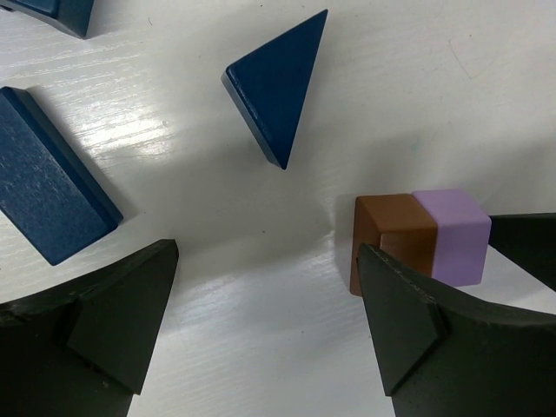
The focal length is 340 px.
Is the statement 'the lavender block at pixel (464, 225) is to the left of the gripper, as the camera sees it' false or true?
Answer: False
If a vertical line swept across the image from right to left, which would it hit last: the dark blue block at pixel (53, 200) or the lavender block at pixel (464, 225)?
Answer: The dark blue block
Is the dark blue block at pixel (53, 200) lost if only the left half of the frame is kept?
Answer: No
